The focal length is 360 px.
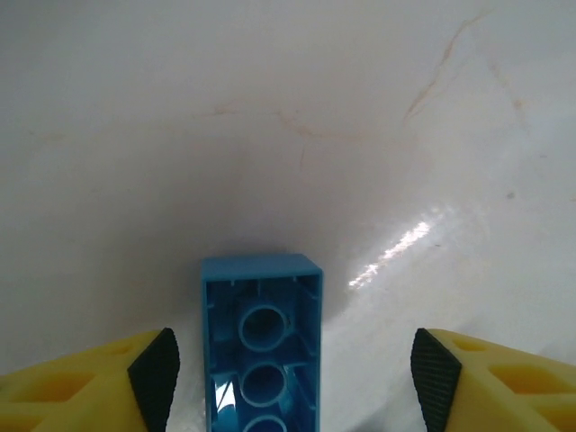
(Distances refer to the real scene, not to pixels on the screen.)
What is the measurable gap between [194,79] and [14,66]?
45 millimetres

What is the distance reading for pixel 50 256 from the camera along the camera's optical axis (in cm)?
9.9

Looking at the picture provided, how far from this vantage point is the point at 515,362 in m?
0.070

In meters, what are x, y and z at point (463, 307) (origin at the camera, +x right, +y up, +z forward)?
(0.067, -0.035, 0.134)

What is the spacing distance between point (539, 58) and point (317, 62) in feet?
0.280

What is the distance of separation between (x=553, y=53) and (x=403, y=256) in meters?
0.093

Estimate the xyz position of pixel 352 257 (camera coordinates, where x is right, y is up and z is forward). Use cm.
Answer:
(2.2, -1.4, 12.1)

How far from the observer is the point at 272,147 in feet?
0.359

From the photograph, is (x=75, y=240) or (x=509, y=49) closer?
(x=75, y=240)

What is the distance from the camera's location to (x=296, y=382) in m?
0.104

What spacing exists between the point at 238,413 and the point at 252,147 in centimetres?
7.7

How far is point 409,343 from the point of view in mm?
131

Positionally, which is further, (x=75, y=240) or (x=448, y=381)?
(x=75, y=240)

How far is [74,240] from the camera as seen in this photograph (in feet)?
0.327

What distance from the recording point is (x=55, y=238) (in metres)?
0.098

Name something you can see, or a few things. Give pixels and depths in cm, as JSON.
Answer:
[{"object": "light blue lego", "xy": [262, 352], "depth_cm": 9.6}]

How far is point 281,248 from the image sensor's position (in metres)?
0.114

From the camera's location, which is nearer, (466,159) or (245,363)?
(245,363)
